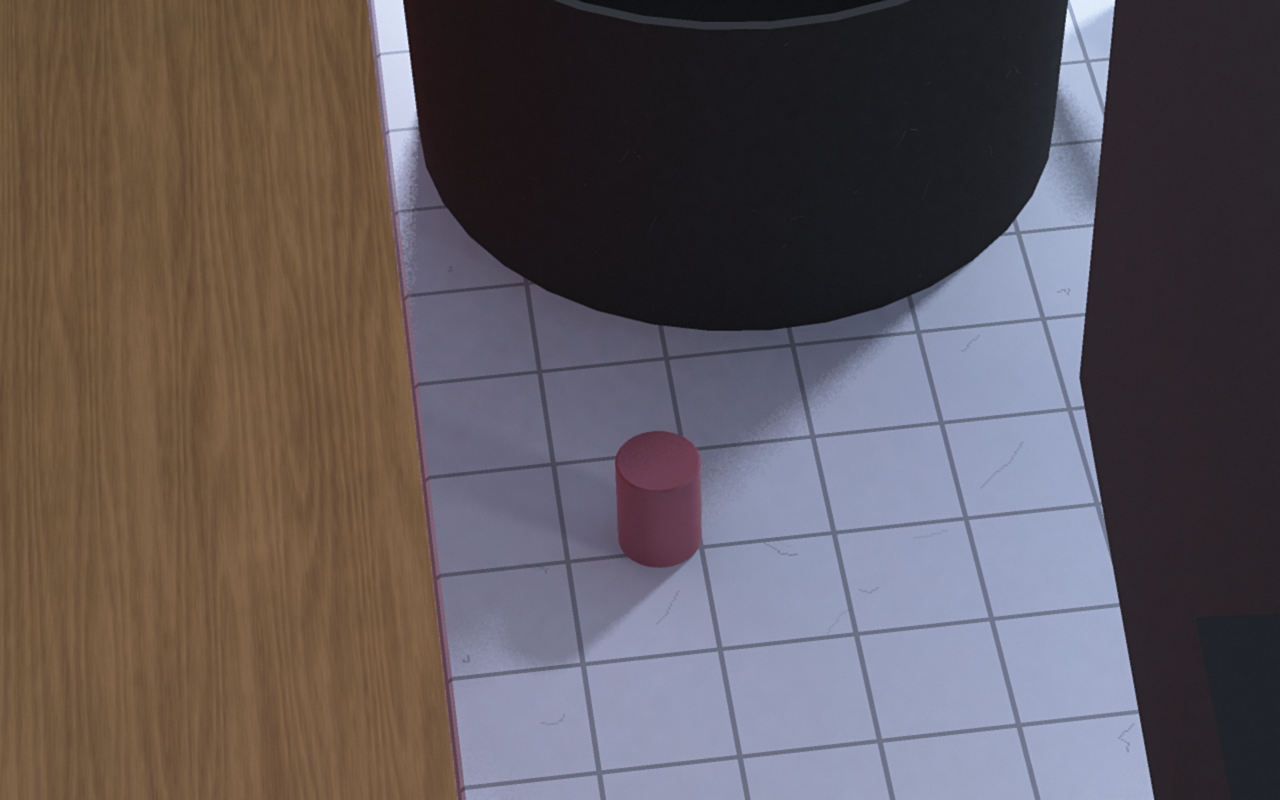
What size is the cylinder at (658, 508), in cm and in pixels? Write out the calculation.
Real size ≈ 3.7 cm
Endpoints: (657, 431), (659, 567)
Size in the image = √((659 − 657)² + (567 − 431)²) = 136 px
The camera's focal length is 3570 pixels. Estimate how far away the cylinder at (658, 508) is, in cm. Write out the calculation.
Depth = focal length × real size ÷ size in the image = 3570 × 3.7 ÷ 136 = 97.1 cm
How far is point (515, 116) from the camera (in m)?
0.99
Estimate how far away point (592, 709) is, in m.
0.93
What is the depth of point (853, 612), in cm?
94.9
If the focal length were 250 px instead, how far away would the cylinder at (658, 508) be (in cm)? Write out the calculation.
Depth = focal length × real size ÷ size in the image = 250 × 3.7 ÷ 136 = 6.8 cm
